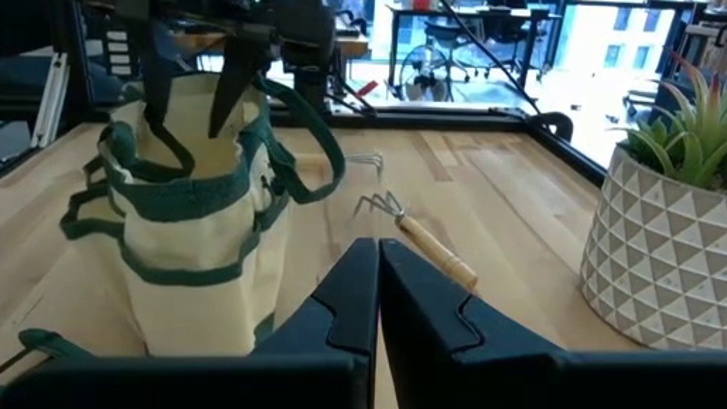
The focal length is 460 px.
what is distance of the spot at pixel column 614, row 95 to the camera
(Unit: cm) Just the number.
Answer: 420.1
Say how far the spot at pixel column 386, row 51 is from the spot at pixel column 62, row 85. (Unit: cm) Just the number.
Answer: 385.3
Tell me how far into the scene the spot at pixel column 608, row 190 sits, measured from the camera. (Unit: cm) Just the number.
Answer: 34.9
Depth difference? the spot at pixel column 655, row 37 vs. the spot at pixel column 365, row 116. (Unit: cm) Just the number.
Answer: 326.7
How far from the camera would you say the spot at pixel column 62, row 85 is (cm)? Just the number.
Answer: 63.8
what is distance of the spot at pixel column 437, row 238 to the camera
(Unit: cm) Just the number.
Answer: 45.8
